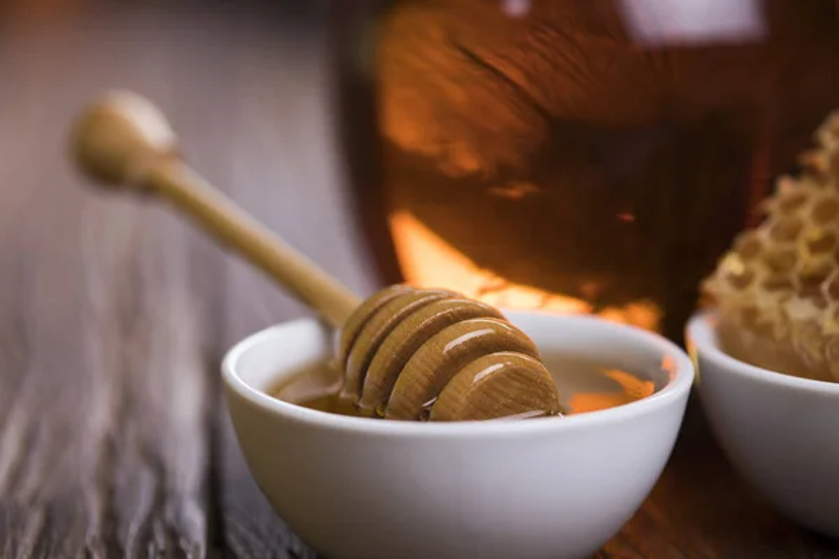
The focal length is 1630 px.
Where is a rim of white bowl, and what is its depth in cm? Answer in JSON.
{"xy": [469, 426], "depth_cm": 28.0}
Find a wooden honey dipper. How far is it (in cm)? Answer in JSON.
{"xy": [374, 331], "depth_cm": 32.2}
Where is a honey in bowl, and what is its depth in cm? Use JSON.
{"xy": [571, 390], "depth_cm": 34.1}
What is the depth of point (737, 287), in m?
0.353
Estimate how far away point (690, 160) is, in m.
0.368
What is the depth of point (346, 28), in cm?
41.4
